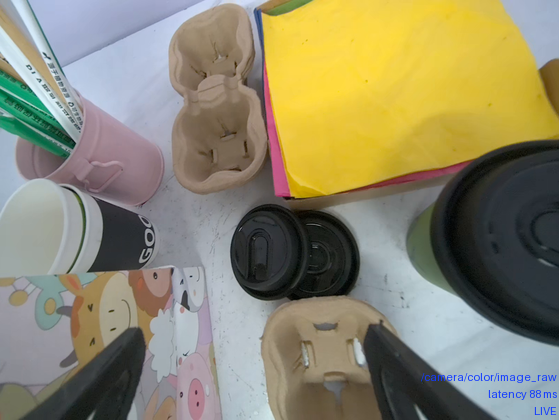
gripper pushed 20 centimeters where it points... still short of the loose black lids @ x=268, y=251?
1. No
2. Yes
1
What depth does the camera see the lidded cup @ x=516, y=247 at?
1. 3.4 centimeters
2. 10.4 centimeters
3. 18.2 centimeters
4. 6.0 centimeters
2
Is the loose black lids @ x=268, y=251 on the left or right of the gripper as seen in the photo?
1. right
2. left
1
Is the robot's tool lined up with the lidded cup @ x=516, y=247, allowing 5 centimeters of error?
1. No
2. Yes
1
